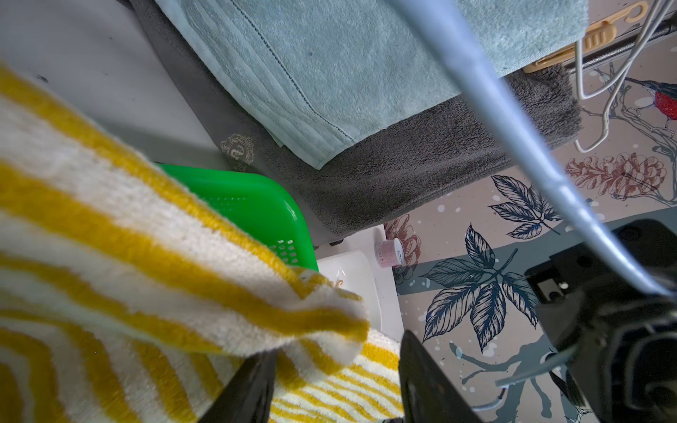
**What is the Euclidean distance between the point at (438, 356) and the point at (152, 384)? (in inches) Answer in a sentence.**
The point at (438, 356) and the point at (152, 384) sit about 32.1 inches from each other.

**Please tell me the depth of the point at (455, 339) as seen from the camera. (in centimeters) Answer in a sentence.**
The point at (455, 339) appears at a camera distance of 70.6 centimeters.

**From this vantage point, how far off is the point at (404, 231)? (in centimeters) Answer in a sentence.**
In this image, the depth of the point at (404, 231) is roughly 86.2 centimeters.

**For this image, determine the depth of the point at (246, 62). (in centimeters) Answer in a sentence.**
Looking through the camera, the point at (246, 62) is about 22.7 centimeters away.

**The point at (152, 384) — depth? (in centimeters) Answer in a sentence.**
The range from the camera to the point at (152, 384) is 10.3 centimeters.

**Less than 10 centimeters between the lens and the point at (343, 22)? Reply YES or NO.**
NO

